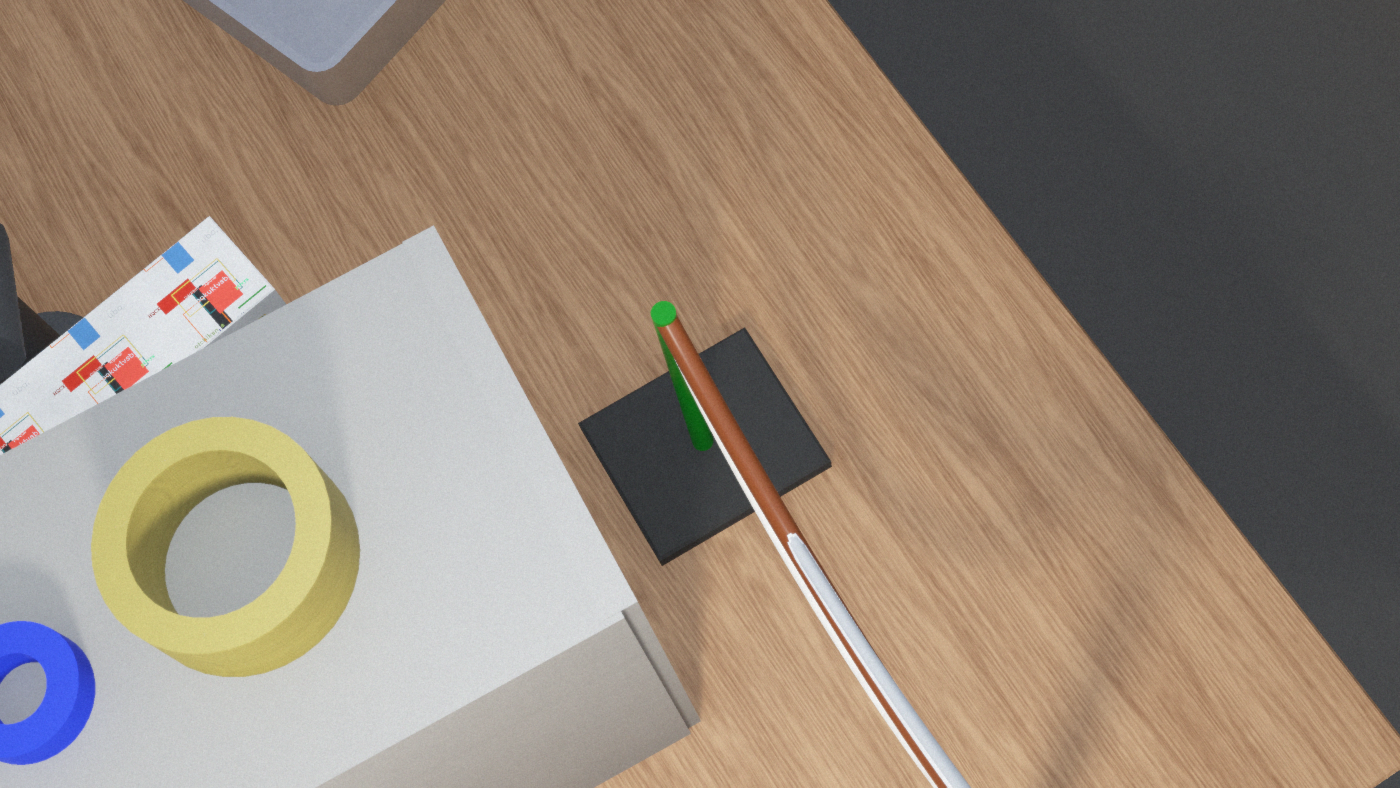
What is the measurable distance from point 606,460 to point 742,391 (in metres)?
0.092

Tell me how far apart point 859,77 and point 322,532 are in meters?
0.566

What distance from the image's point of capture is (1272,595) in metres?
1.122

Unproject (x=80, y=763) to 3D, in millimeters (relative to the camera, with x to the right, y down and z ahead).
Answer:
(-276, 165, 869)

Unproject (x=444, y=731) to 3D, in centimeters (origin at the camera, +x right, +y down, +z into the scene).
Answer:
(-11.5, 15.2, 87.9)

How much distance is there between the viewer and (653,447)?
117.6 centimetres

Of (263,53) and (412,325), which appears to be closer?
(412,325)

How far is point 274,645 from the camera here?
33.36 inches

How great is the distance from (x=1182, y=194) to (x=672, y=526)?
0.519 meters

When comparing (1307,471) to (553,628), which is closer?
(553,628)

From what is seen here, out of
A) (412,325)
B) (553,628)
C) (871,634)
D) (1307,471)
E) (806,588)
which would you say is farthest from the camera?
(1307,471)

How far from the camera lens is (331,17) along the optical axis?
1.319 m

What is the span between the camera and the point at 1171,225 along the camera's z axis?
4.899 ft

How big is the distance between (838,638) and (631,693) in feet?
0.386

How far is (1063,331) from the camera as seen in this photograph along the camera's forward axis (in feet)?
3.908

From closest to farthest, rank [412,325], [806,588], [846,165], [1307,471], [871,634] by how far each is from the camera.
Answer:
[412,325], [806,588], [871,634], [846,165], [1307,471]

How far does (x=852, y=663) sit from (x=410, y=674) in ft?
0.847

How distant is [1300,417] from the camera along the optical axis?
147.7 cm

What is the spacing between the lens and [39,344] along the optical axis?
1.148 meters

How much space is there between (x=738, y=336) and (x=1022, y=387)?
0.575 ft

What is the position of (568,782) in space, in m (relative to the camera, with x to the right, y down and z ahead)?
(-0.073, 0.216, 1.081)

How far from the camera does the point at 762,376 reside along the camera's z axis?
118.5 cm
